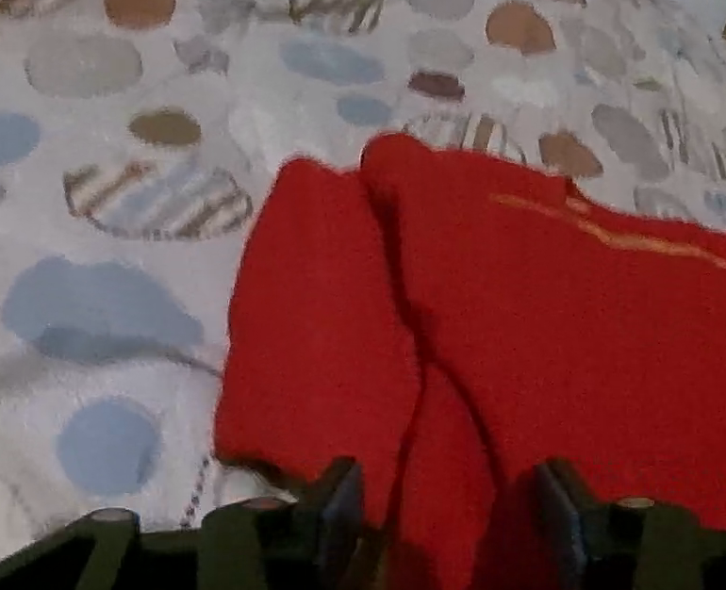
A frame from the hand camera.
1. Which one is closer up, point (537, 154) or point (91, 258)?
point (91, 258)
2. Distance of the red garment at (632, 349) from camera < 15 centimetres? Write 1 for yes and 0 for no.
0
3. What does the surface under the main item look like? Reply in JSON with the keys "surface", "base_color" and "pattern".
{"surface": "patterned fabric sheet", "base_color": "white", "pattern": "rounded blobs in blue, grey and brown, some striped"}
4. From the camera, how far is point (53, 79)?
34.3 centimetres
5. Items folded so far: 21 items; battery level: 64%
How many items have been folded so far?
So far, 21 items have been folded.
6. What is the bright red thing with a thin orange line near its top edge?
It is a red garment that looks like a short-sleeved shirt.
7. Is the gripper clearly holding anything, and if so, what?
Nothing clearly held; its jaws are open.
